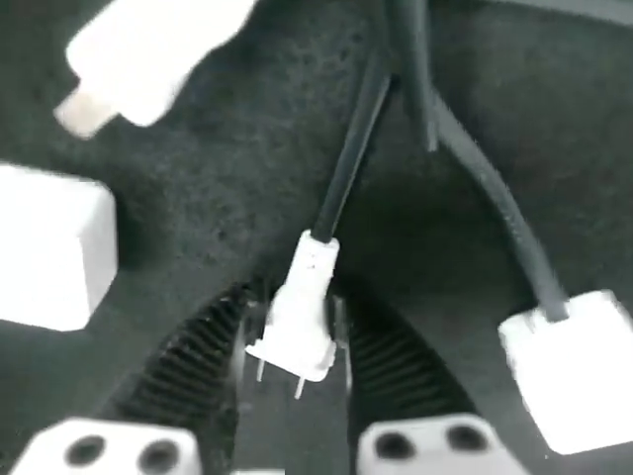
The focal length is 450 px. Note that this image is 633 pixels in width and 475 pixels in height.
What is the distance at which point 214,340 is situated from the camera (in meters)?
0.101

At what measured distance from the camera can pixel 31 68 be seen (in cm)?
8.8

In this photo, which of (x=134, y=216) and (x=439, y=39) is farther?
(x=134, y=216)

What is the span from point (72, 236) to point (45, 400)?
113 millimetres

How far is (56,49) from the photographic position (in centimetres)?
8.5

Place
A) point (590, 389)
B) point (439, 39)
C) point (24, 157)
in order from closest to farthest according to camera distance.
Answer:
point (439, 39) → point (24, 157) → point (590, 389)

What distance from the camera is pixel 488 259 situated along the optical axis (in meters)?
0.113

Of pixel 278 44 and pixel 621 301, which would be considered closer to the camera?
pixel 278 44

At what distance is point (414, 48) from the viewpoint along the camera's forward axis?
0.254 feet

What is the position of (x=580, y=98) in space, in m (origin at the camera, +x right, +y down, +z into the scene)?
(0.051, -0.025, 0.085)

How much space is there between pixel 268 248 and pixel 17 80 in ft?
0.209

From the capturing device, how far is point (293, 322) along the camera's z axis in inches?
4.52

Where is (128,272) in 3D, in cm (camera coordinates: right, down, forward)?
(-5.0, 1.1, 12.2)

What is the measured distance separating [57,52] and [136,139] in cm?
2.1

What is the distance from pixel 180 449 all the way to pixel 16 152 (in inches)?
2.91

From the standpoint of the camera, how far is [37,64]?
87 mm

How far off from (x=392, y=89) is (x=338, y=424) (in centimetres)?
13.0

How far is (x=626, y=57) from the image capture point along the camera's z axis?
0.262 feet

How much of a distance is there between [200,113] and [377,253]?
2.12 inches

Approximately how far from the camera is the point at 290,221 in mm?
108

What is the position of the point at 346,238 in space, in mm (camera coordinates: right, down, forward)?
(9, 2, 111)

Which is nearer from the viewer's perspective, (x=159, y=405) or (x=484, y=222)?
(x=159, y=405)

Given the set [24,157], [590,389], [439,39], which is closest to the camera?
[439,39]
